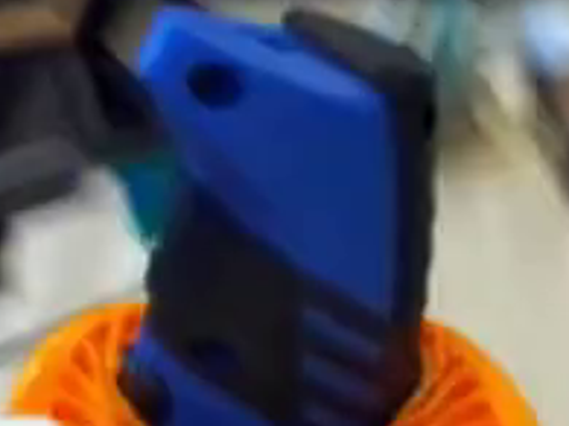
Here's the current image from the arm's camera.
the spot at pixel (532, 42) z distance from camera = 94.3 centimetres
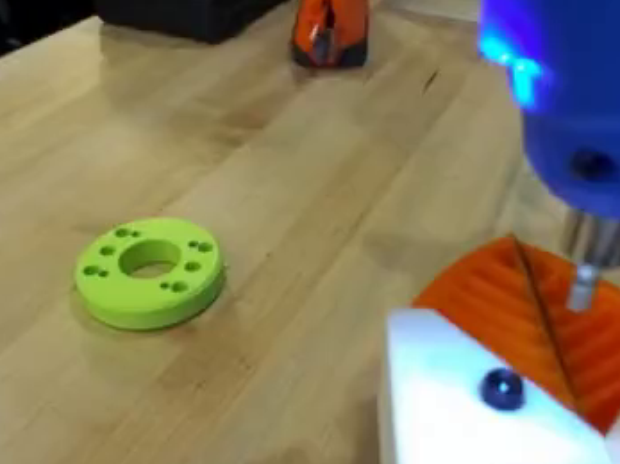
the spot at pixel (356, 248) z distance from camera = 45.4 centimetres
